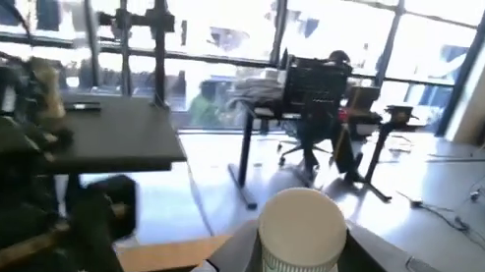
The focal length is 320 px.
To pick up the white cap, how wide is it across in m? Tell me briefly.

0.026 m or so.

Estimate how far from the lens the white cap is. I need it in m. Tell me briefly.

I'd say 0.094 m.

